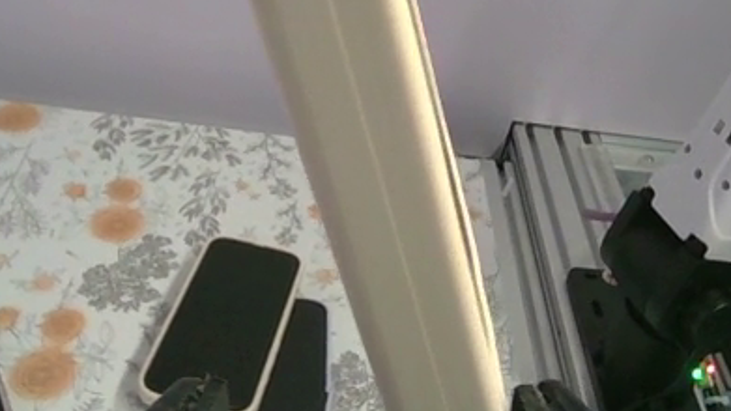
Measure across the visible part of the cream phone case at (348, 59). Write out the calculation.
Actual span ≈ 1.3 cm
Edges: (280, 82), (422, 36)
Apparent span = √((422 − 280)² + (82 − 36)²) = 149 px
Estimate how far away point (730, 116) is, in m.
0.450
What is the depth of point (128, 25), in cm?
76.9
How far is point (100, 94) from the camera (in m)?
0.809
